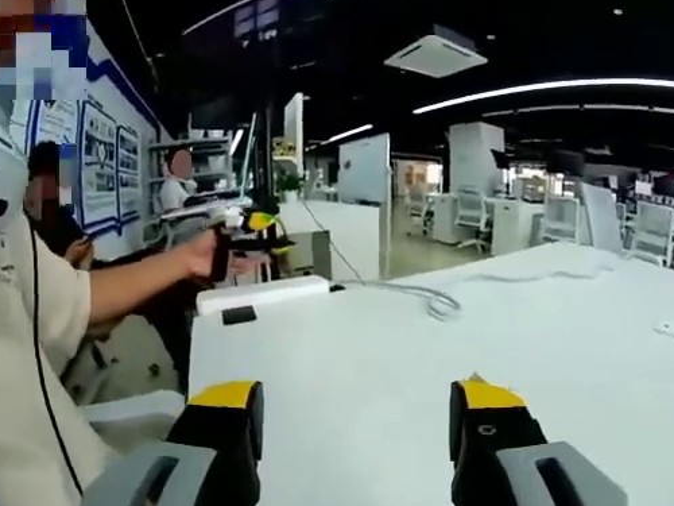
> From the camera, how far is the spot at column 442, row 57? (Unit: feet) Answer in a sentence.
The depth is 8.2 feet.
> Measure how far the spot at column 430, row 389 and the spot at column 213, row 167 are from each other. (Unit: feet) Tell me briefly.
About 15.4 feet, straight-line.
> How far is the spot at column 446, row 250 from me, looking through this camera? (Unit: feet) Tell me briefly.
Approximately 12.5 feet.
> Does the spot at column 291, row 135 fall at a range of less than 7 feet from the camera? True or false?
False.
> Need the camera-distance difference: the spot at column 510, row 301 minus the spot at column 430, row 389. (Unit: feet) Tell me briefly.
About 0.5 feet further away.
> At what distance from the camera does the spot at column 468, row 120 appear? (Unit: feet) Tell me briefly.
Approximately 14.8 feet.
